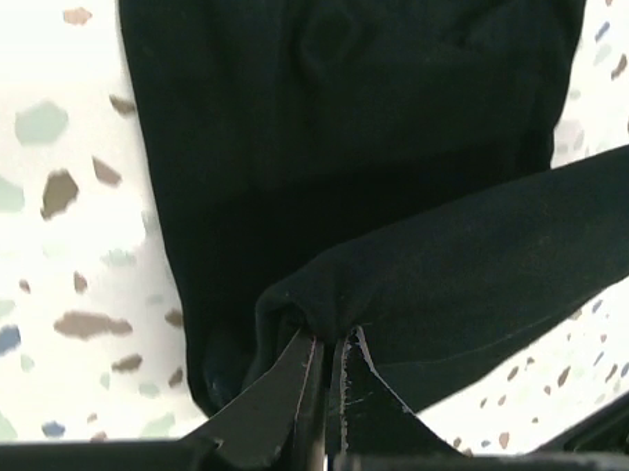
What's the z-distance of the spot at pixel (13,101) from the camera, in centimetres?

20.6 centimetres or so.

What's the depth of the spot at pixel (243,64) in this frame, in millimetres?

The camera is 233 millimetres from the spot at pixel (243,64).

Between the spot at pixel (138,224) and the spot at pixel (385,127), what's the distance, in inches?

Close to 5.0 inches.

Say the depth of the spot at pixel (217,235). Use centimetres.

25.0 centimetres.

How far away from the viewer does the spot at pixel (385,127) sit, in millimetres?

275 millimetres, roughly.

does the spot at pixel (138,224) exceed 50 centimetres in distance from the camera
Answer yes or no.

no

